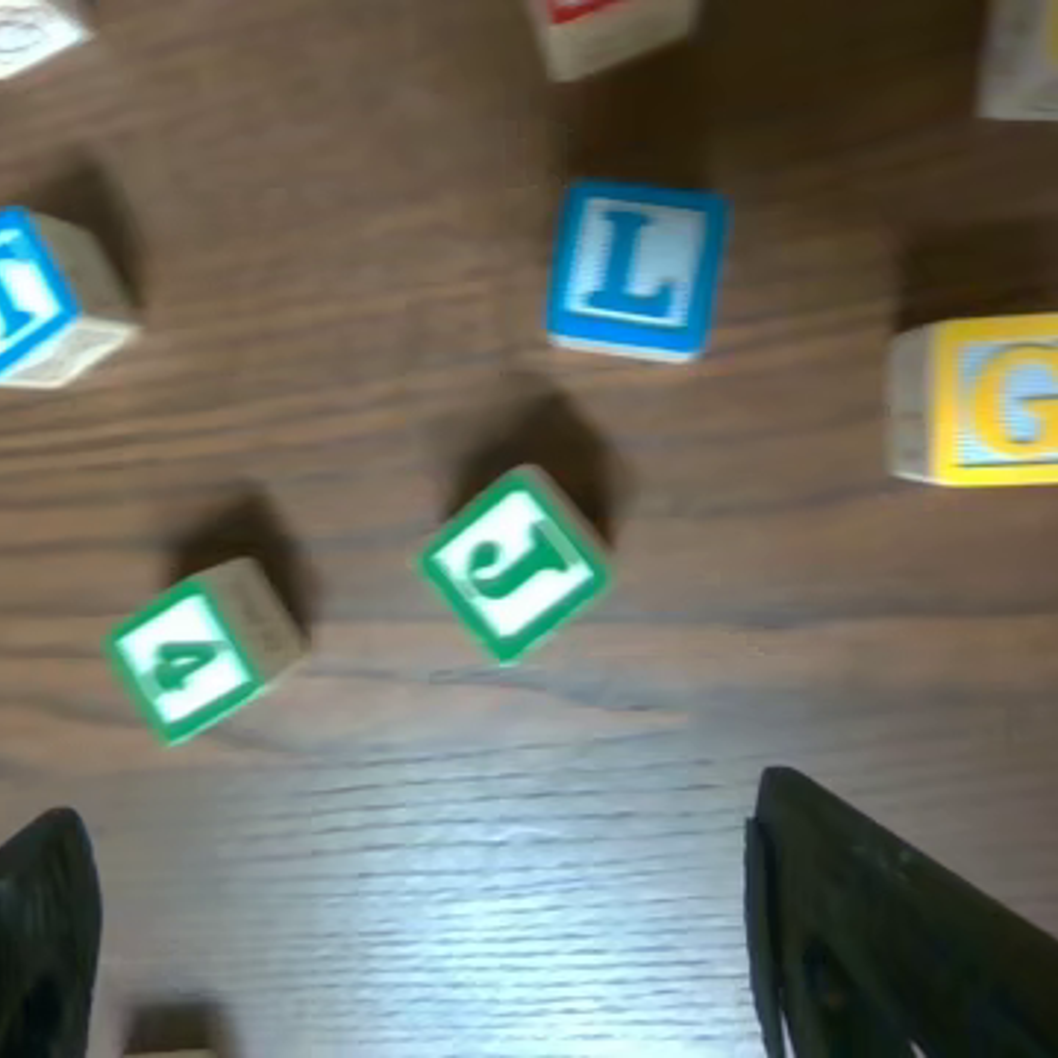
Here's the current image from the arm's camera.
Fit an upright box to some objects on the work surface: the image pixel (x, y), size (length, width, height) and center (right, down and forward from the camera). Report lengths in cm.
- green letter block: [218, 639]; [3.5, 3.0, 3.0]; [-7.3, 2.7, 21.9] cm

